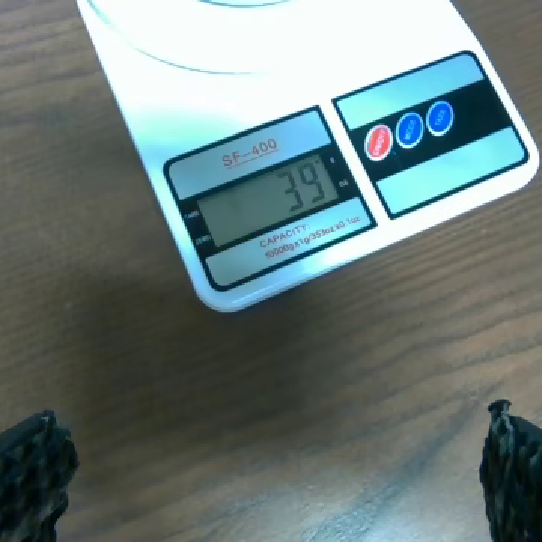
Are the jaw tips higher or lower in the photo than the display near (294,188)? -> lower
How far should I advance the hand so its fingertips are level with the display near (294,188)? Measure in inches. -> 4.5 in
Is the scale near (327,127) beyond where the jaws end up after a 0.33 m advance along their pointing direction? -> no
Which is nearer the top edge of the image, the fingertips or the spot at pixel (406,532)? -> the fingertips
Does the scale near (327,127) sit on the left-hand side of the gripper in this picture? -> no
